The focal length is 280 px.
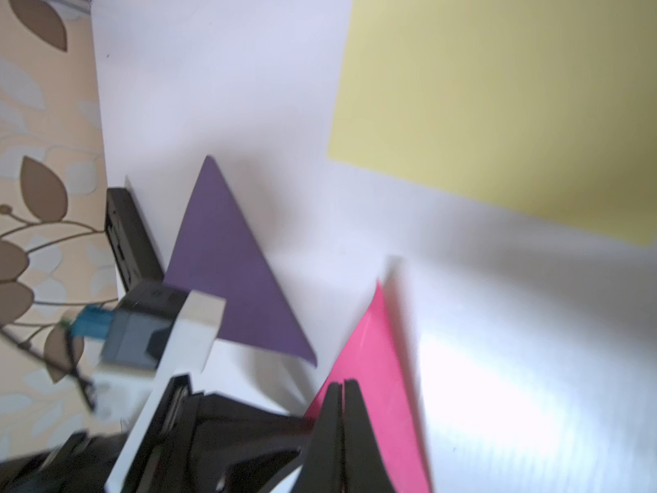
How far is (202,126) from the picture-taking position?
25.6 centimetres

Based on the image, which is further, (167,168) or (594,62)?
(167,168)

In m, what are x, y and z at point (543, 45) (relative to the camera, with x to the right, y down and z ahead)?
(0.075, -0.066, 0.092)

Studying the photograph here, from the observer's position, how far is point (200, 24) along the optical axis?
9.34 inches

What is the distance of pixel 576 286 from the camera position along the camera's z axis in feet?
0.309

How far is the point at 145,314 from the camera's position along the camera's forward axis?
14.6 centimetres

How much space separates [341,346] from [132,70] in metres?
0.440

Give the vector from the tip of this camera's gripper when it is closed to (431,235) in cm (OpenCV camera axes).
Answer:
(4.3, -5.4, 3.0)

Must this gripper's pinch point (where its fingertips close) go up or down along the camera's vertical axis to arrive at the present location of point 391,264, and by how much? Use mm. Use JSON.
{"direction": "up", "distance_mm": 41}

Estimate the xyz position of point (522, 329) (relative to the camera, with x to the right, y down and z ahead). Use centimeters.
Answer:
(7.7, 3.1, 10.7)

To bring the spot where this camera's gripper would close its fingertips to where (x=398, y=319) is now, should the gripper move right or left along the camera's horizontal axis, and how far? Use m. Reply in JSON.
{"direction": "right", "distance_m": 0.032}

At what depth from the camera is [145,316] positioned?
145mm

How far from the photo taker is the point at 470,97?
0.356 ft

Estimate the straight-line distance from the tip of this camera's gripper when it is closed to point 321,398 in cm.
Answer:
10.4

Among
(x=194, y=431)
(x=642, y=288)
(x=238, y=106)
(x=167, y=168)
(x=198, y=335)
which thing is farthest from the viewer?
(x=167, y=168)

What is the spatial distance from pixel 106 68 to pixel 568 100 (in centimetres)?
61.9

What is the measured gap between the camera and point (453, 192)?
0.384 ft

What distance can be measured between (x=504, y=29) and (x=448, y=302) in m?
0.103

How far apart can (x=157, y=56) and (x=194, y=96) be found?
0.350 feet

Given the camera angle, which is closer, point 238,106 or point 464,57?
point 464,57

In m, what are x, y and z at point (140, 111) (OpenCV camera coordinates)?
(-0.249, -0.167, 0.374)

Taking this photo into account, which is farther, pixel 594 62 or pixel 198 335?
pixel 198 335

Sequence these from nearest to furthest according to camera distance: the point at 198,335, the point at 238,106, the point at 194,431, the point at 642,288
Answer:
the point at 642,288
the point at 198,335
the point at 194,431
the point at 238,106

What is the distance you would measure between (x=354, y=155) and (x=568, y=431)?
0.142 metres

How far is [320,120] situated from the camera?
6.29 inches

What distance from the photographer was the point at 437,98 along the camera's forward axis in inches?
4.59
